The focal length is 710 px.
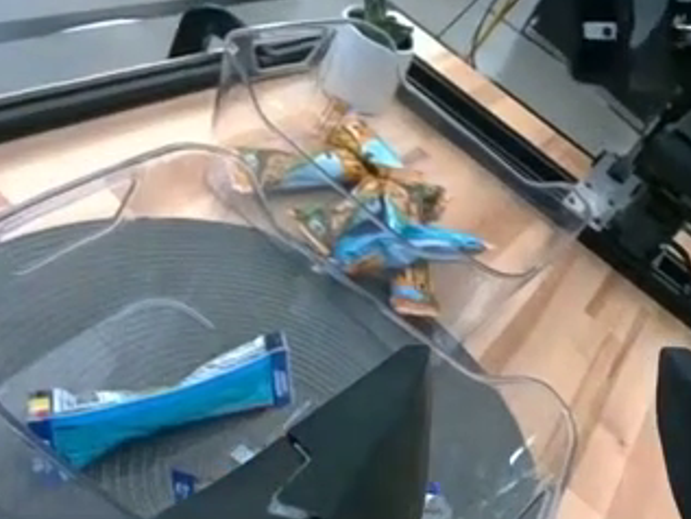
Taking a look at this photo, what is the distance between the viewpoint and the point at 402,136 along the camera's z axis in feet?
2.252

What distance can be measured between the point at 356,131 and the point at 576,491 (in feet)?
1.147

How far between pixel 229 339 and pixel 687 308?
0.445 meters

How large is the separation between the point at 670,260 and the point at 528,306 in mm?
208

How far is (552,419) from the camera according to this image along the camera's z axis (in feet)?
1.611

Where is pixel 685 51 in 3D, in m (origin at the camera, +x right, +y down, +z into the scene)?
(0.188, -0.117, 0.365)

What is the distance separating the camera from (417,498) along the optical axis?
0.307 ft

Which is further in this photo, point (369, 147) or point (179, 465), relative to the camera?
point (369, 147)

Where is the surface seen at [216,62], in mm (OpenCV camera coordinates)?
(-106, -168, 628)

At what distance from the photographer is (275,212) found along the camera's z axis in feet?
1.764

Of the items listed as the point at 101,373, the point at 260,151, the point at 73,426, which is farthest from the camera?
the point at 260,151

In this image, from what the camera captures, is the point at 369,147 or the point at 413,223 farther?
the point at 369,147

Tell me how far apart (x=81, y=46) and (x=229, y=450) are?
6.335ft

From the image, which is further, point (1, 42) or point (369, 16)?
point (1, 42)

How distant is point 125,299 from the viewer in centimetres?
43.6

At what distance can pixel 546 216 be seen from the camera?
0.683 meters

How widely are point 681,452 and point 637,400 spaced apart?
1.628 ft

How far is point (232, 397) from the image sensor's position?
382mm

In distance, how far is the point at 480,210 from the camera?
25.42 inches

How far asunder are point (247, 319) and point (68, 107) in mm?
197

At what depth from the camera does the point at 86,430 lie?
344mm

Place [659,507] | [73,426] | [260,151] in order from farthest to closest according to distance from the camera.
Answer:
1. [260,151]
2. [659,507]
3. [73,426]

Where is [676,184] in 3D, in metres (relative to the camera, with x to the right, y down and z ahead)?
(0.298, -0.068, 0.595)
